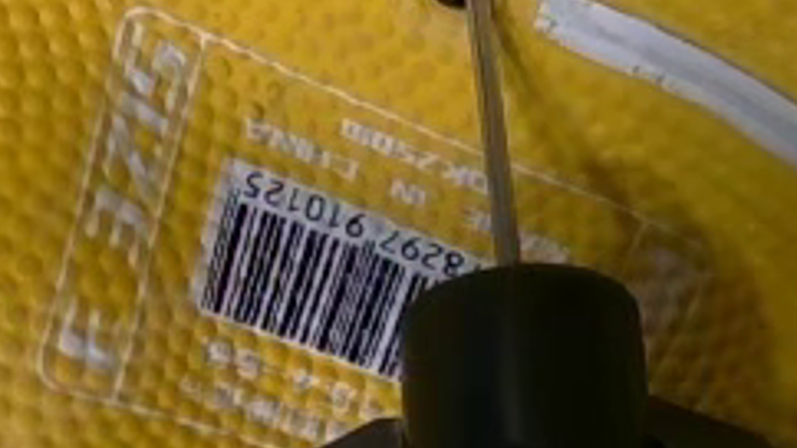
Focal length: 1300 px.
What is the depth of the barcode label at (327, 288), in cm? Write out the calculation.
True size ~ 1.2 cm
Edges: (306, 349), (355, 209)
Apparent size = sqrt((355 - 306)**2 + (349 - 209)**2) = 148 px
Distance = focal length * true size / apparent size = 1300 * 1.2 / 148 = 10.5 cm
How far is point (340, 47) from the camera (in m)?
0.106
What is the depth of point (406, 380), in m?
0.092
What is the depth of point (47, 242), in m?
0.103
